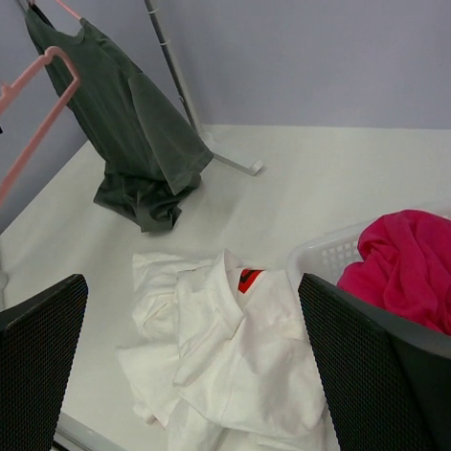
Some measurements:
How far is the white cloth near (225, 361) in front of your fingers, counting only the gripper's forward direction? Tell me briefly.
Estimated 7.6 cm.
What lateral offset separates the dark grey t-shirt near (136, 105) from the gripper's fingertips? Tell me briefly.
Around 7.6 cm left.
How far is the white cloth displaced sideways from the gripper fingers? Answer in a sentence.
It's 3.6 cm right.
Determine if the end effector, advanced 60 cm along its pointing direction, would still be short of the dark grey t-shirt.
nope
